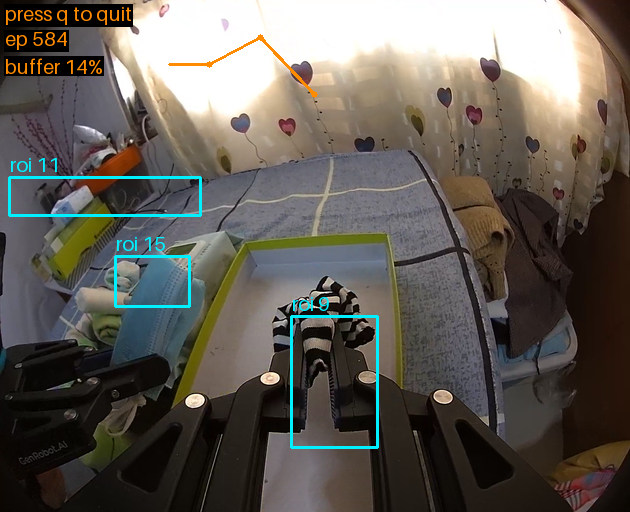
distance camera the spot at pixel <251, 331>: 0.213 meters.
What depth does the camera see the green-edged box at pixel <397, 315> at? 0.160 meters.
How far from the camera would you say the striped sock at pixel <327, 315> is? 0.105 meters.
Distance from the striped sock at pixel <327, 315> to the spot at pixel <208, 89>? 0.628 meters.
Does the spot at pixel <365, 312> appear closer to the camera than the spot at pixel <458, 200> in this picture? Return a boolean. True
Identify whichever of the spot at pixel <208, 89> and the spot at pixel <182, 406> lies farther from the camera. The spot at pixel <208, 89>.
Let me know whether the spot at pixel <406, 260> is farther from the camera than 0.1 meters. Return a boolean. True
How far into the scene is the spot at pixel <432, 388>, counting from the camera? 0.138 meters.
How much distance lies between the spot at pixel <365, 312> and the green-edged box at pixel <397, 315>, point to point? 0.044 meters.
